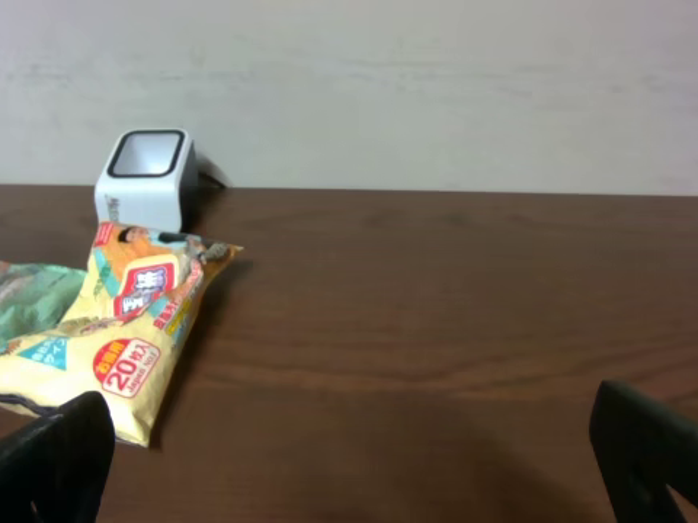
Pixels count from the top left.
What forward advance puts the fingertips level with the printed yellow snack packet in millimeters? Approx. 166 millimetres.
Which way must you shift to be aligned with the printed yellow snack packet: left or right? Should be left.
